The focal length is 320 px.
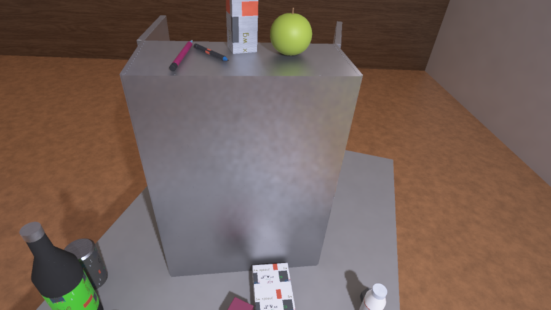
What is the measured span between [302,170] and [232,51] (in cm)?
26.3

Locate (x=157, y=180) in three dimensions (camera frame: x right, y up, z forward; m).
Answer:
(-0.225, -0.049, 0.606)

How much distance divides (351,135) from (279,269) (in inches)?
86.49

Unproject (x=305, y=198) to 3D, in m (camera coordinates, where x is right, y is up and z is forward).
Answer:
(0.065, -0.094, 0.687)

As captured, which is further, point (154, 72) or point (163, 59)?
point (163, 59)

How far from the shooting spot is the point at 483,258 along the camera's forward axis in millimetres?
1849

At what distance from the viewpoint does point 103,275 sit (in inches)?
29.89

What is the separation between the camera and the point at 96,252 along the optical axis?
0.727 meters

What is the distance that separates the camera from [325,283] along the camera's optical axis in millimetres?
809

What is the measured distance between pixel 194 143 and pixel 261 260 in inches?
15.39

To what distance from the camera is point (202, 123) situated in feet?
1.784

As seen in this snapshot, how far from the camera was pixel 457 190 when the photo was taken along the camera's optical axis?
2.310 meters

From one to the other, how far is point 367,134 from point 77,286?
258.7cm

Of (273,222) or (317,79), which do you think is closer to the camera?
(317,79)

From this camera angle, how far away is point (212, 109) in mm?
529

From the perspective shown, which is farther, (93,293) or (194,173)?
(93,293)

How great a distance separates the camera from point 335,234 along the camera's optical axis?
0.936m
